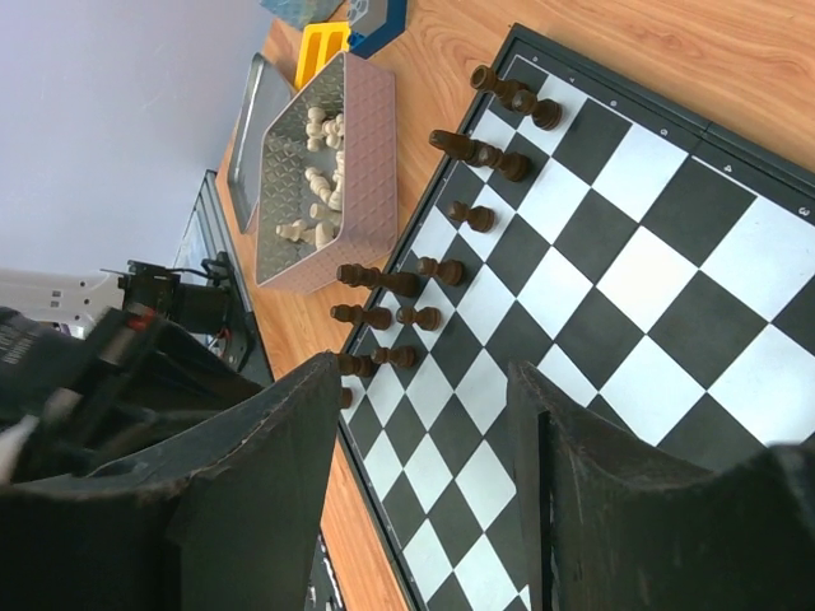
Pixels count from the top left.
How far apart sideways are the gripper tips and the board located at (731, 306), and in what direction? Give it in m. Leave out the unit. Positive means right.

0.120

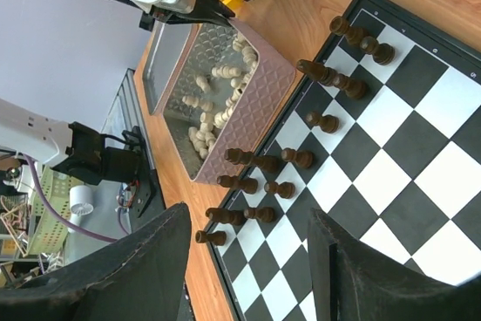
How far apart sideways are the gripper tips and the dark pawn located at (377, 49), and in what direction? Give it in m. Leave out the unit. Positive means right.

0.091

